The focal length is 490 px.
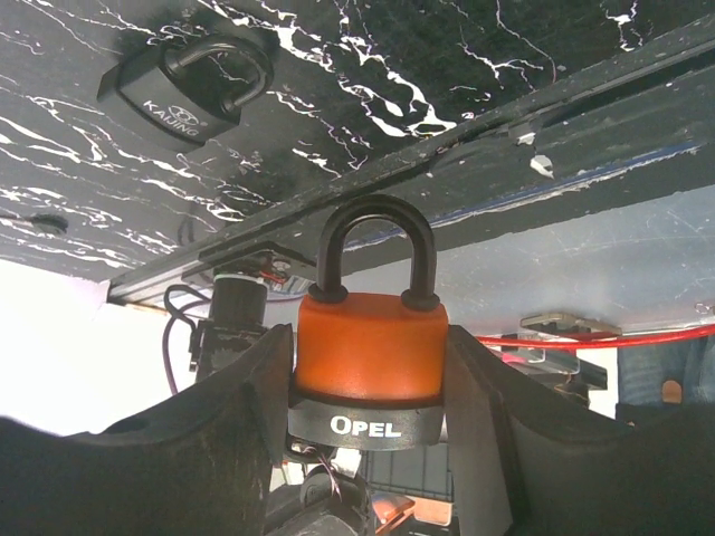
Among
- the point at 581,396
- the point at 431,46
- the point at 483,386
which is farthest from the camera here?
the point at 581,396

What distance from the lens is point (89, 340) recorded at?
746 mm

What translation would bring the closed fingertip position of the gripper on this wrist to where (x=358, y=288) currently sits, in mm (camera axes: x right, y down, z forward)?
(3, 7, 463)

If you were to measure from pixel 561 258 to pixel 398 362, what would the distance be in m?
0.386

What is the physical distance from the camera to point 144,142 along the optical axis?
13.13 inches

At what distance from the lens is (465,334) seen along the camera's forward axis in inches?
5.13

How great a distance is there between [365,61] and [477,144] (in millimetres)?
99

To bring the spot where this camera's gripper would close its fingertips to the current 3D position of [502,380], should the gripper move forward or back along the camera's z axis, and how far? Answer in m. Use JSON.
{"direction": "back", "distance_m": 0.054}

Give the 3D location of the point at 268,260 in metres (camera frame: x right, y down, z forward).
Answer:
(-0.096, -0.008, 0.531)

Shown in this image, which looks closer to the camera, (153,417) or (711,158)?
(153,417)

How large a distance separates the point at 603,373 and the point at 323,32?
105.3 centimetres

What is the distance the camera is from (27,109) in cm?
30.8

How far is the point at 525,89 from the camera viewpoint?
0.824 feet

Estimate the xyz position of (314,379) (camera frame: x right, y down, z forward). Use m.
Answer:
(-0.012, 0.031, 0.135)

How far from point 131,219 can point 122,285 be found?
0.965 feet

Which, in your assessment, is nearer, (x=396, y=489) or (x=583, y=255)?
(x=583, y=255)

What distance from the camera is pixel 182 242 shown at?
0.516 metres

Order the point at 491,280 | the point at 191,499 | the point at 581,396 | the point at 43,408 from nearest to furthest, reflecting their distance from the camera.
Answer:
1. the point at 191,499
2. the point at 491,280
3. the point at 43,408
4. the point at 581,396

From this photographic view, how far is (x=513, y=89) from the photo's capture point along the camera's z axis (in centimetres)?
25.2

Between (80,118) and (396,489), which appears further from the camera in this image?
(396,489)

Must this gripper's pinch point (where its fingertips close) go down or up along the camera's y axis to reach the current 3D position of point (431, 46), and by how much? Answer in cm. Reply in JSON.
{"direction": "up", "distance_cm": 12.4}

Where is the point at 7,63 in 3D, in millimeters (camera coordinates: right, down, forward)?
(-189, -111, 268)

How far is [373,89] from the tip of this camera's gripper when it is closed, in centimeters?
16.2

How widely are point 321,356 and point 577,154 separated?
0.249m

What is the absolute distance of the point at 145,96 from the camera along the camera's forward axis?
0.806 feet

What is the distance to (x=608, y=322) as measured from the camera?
26.80 inches

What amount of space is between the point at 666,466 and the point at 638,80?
0.262 meters
